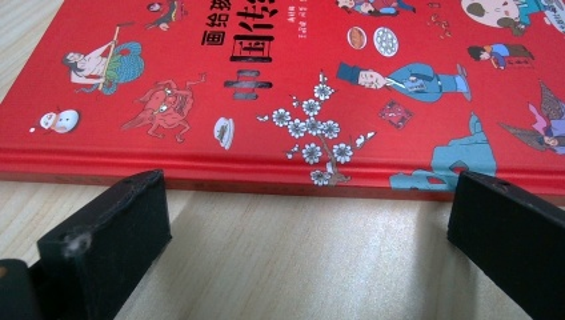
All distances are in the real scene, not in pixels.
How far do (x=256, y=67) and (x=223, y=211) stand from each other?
5.4 cm

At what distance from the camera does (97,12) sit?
0.398 ft

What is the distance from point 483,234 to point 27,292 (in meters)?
0.10

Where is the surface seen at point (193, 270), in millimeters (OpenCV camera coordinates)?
(-29, 36, 93)

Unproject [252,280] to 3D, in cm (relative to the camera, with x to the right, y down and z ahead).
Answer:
(-1.0, 3.8, 9.2)

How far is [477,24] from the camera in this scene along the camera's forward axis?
0.12 m

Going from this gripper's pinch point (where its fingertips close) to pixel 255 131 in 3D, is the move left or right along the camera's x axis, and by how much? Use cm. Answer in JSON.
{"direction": "left", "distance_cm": 1.8}

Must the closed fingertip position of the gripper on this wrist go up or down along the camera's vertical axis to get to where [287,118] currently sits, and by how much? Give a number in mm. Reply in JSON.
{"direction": "up", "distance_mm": 22}

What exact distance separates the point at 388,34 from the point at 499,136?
55 mm

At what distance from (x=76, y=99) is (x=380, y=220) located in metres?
0.12

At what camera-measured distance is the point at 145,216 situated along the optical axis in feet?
0.23

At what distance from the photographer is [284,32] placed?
114 mm

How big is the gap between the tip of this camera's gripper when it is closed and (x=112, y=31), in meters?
0.10

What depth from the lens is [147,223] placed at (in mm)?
70

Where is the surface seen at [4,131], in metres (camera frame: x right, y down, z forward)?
(-0.092, -0.010, 0.095)

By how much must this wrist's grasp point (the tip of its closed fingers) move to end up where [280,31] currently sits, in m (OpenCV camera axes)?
(-0.010, -0.058, 0.001)

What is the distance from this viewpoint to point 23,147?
92 mm

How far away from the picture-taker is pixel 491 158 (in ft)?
0.30

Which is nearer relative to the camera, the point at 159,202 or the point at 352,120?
the point at 159,202

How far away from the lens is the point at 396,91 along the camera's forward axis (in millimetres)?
102

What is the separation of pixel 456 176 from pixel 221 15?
108 mm

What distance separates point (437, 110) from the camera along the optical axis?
0.10 metres

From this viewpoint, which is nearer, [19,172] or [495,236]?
[495,236]

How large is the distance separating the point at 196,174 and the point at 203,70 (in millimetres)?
41

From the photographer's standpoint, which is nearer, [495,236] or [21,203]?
[495,236]
